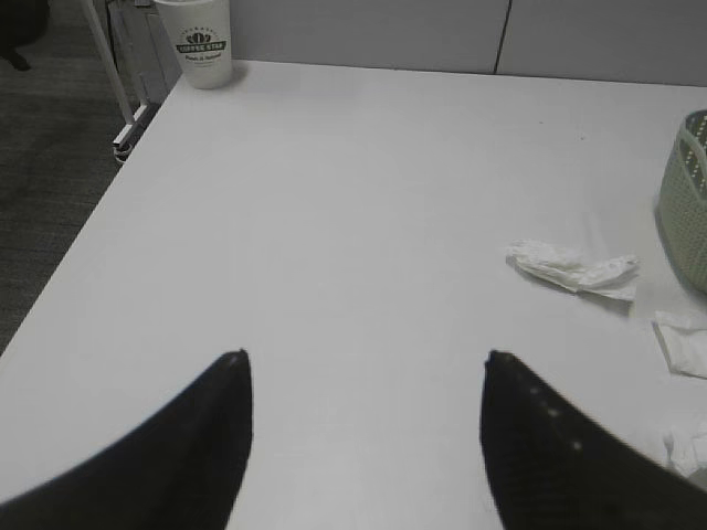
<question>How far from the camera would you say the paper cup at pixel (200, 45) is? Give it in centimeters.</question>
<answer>62.2</answer>
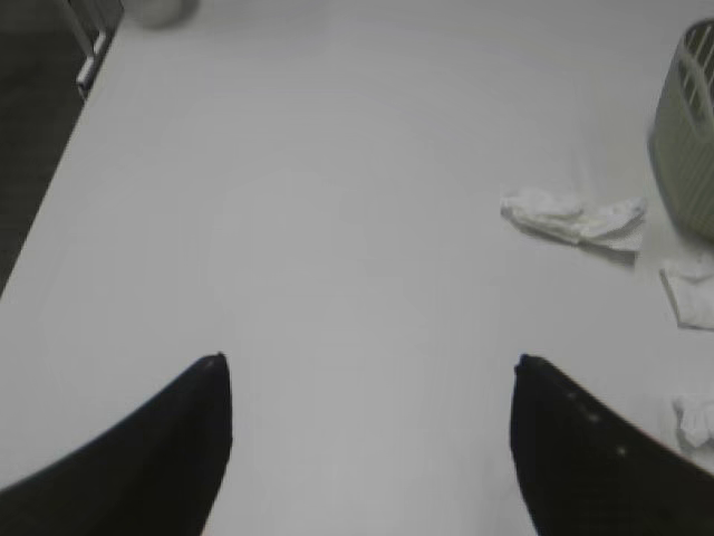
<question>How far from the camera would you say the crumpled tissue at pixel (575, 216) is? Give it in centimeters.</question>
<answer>41.8</answer>
